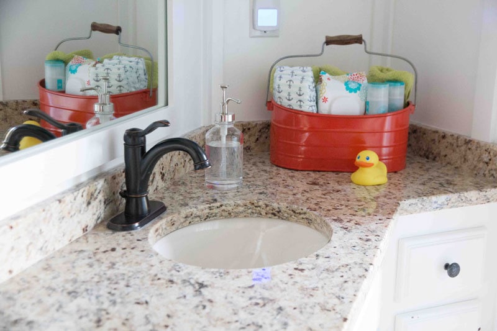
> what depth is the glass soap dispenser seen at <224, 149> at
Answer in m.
1.83 m.
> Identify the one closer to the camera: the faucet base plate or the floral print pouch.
The faucet base plate.
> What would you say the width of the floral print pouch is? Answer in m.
0.11 m.
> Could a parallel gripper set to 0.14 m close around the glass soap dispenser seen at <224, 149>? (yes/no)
Yes.
